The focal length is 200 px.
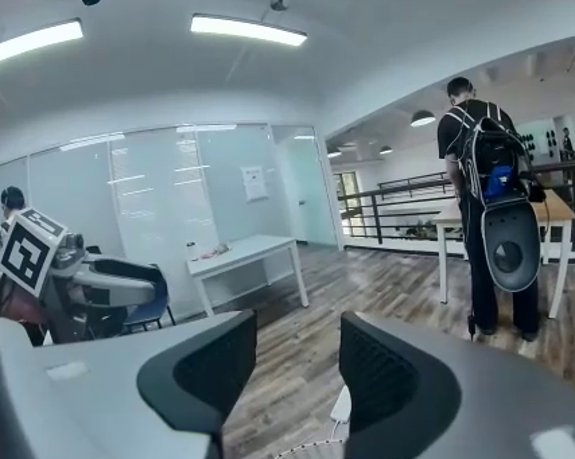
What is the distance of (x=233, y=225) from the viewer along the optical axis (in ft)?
8.735

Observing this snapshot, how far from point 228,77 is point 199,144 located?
3.683ft

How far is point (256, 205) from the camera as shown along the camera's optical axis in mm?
2826

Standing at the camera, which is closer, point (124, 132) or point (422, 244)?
point (124, 132)

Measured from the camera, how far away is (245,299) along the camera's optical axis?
2.583 meters

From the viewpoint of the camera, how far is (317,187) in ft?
11.555

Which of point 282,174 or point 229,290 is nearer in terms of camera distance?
point 229,290

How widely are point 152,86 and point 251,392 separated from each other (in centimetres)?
335.8

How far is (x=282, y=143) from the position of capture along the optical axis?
3.169 m

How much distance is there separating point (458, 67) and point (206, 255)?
10.830 ft

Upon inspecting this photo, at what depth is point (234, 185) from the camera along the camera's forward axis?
265.1cm

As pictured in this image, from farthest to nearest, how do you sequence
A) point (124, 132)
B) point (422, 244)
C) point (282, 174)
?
point (282, 174) → point (422, 244) → point (124, 132)

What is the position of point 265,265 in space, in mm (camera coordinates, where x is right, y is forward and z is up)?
(-308, 2892, -519)

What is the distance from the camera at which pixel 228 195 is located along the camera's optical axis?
2.611 metres

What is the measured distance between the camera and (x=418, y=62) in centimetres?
164.8

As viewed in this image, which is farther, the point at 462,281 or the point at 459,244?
the point at 459,244

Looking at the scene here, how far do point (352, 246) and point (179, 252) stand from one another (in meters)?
2.768

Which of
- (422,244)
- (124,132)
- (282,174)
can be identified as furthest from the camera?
(282,174)

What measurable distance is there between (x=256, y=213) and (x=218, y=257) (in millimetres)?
1092

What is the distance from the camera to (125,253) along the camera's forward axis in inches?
79.26

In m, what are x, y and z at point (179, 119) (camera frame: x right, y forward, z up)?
(-1.394, 2.233, 1.379)

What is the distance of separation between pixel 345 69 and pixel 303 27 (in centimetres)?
89.4

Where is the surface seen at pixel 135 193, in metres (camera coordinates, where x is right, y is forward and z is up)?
(-1.753, 2.038, 0.389)
